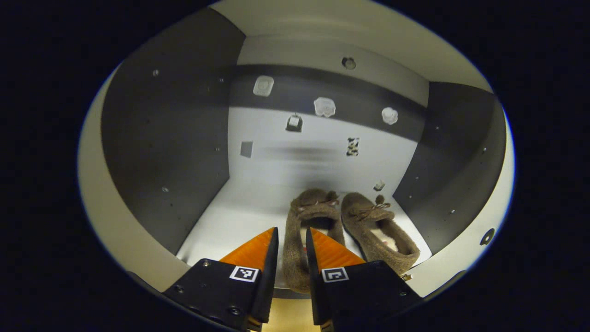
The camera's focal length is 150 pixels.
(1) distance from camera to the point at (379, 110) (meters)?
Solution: From where the picture was taken, the point at (379, 110) is about 0.258 m away.
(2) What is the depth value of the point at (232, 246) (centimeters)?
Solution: The estimated depth of the point at (232, 246) from the camera is 17.7 cm.
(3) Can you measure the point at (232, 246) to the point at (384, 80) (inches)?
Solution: The segment joining the point at (232, 246) and the point at (384, 80) has a length of 17.9 in.
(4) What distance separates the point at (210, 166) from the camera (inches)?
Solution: In this image, the depth of the point at (210, 166) is roughly 9.7 in.
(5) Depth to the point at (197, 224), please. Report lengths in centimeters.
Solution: The depth of the point at (197, 224) is 19.4 cm.
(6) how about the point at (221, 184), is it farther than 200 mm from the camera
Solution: yes
